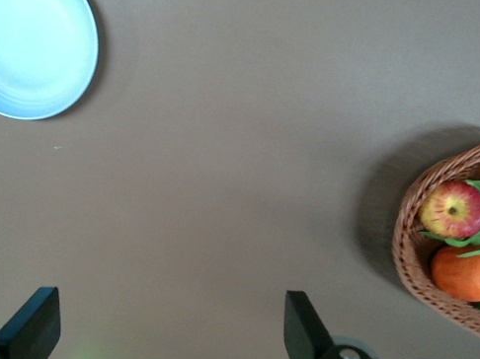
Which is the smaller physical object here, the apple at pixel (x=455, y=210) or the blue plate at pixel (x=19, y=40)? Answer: The apple
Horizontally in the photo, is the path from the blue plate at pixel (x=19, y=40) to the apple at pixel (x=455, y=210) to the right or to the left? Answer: Right
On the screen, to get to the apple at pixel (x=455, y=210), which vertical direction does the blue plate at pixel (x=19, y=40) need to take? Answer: Down
